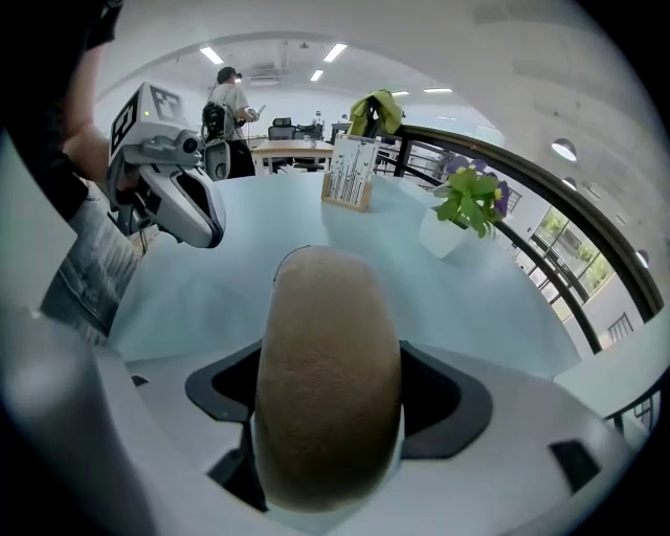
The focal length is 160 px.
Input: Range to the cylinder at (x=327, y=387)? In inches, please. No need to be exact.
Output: 2 inches
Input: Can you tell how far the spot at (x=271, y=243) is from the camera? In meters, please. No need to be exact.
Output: 0.22 meters
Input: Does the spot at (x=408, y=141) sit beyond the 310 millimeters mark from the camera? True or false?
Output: true
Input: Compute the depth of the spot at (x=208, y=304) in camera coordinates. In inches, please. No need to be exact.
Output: 6 inches
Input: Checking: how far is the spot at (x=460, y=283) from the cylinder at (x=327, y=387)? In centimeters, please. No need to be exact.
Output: 24 centimeters
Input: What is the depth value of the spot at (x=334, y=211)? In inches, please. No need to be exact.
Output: 12 inches
